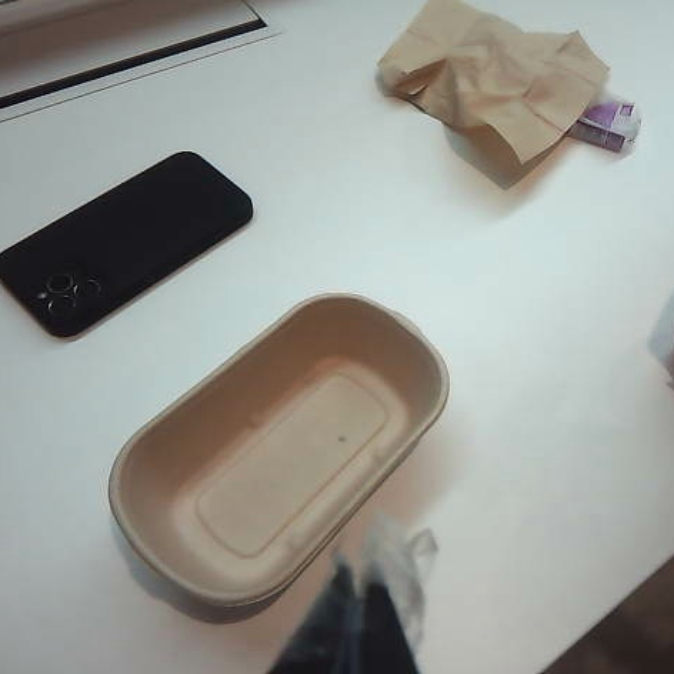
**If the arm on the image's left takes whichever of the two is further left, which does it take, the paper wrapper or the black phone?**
the black phone

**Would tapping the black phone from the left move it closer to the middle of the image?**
yes

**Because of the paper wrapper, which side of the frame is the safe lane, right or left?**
left

